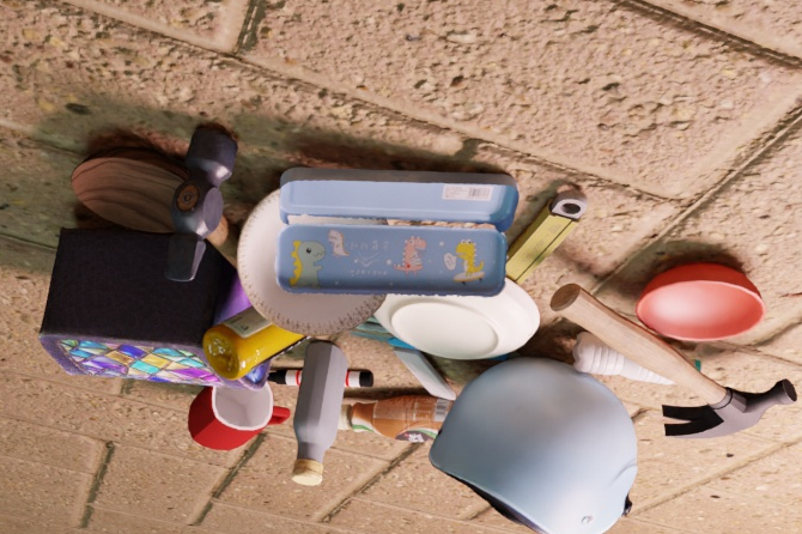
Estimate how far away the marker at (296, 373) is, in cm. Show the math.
Edge pixels: (268, 377), (373, 379)
True span across the line of sight ~ 13.1 cm
Apparent span = sqrt((373 - 268)**2 + (379 - 377)**2) = 105 px
Focal length ~ 1100 px
Depth = focal length * true span / apparent span = 1100 * 13.1 / 105 = 137.2 cm
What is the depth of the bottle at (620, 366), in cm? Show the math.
Edge pixels: (580, 333), (668, 384)
True span across the line of sight ~ 11.1 cm
Apparent span = sqrt((668 - 580)**2 + (384 - 333)**2) = 102 px
Depth = focal length * true span / apparent span = 1100 * 11.1 / 102 = 119.7 cm
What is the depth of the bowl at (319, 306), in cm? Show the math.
Edge pixels: (250, 212), (360, 324)
True span across the line of sight ~ 14.5 cm
Apparent span = sqrt((360 - 250)**2 + (324 - 212)**2) = 157 px
Depth = focal length * true span / apparent span = 1100 * 14.5 / 157 = 101.6 cm
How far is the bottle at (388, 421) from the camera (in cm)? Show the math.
Edge pixels: (342, 404), (443, 422)
True span across the line of sight ~ 13.0 cm
Apparent span = sqrt((443 - 342)**2 + (422 - 404)**2) = 103 px
Depth = focal length * true span / apparent span = 1100 * 13.0 / 103 = 138.8 cm
